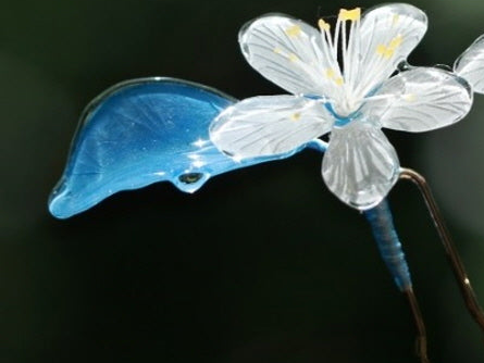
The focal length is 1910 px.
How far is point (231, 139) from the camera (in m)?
0.212
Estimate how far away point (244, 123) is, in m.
0.213
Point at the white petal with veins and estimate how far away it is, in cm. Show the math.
Location: (269, 125)
Edges: (209, 135), (330, 115)
Span in pixels = √((330 - 209)² + (135 - 115)²) = 123 px
Real span ≈ 1.4 cm
Depth = focal length · real span / span in pixels = 1910 · 1.4 / 123 = 21.7 cm
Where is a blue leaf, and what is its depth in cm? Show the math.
Location: (144, 142)
Edges: (50, 197), (235, 99)
Span in pixels = √((235 - 50)² + (197 - 99)²) = 209 px
Real span ≈ 2.4 cm
Depth = focal length · real span / span in pixels = 1910 · 2.4 / 209 = 21.9 cm
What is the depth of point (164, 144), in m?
0.217
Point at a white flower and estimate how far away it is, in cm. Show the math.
Location: (342, 96)
Edges: (213, 122), (468, 87)
Span in pixels = √((468 - 213)² + (122 - 87)²) = 257 px
Real span ≈ 2.9 cm
Depth = focal length · real span / span in pixels = 1910 · 2.9 / 257 = 21.6 cm
